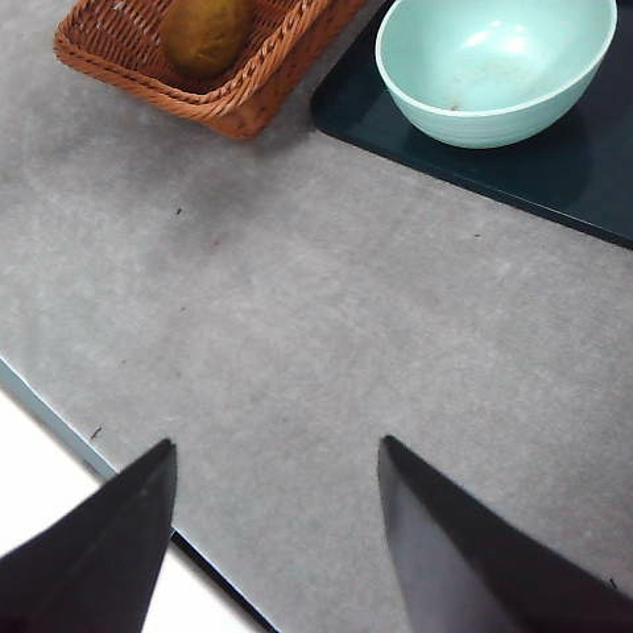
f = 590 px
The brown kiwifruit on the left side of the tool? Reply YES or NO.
YES
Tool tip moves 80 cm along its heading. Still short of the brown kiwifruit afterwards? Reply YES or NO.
NO
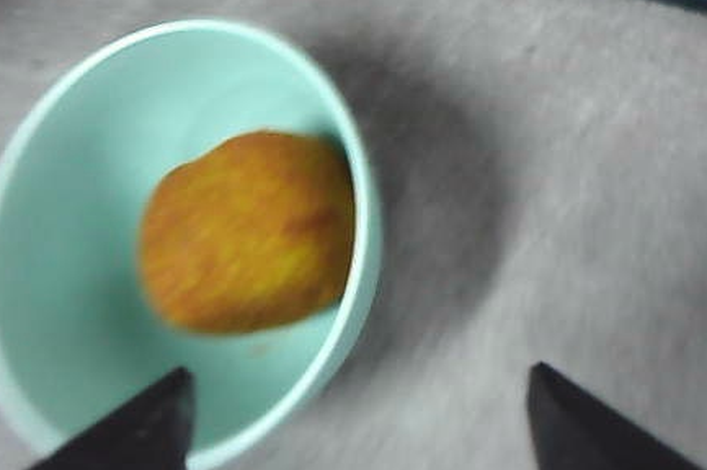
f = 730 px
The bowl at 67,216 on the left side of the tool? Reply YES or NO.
YES
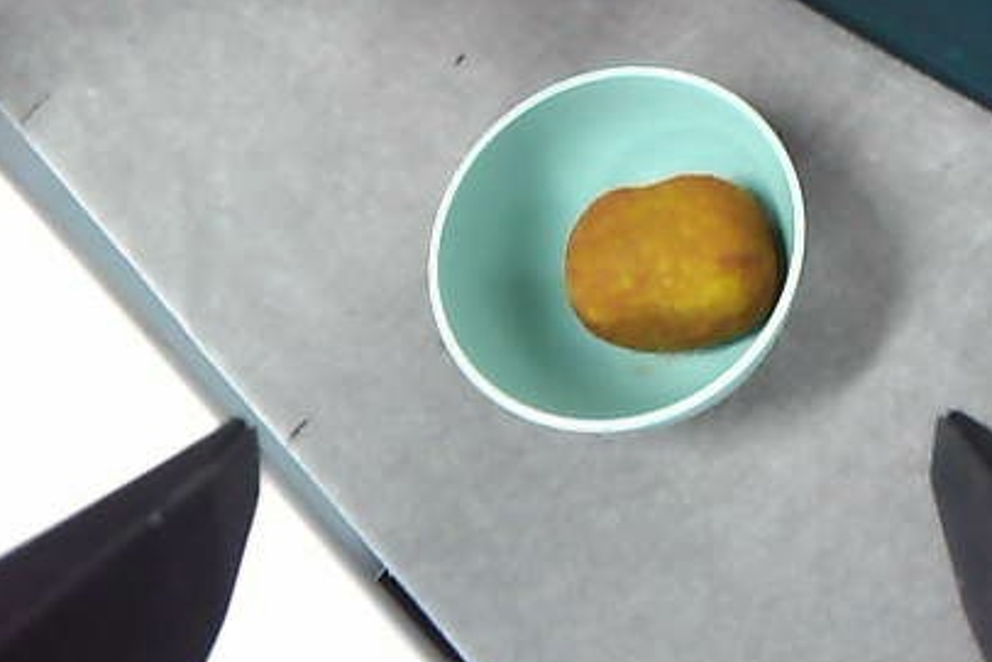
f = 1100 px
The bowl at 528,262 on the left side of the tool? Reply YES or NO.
YES
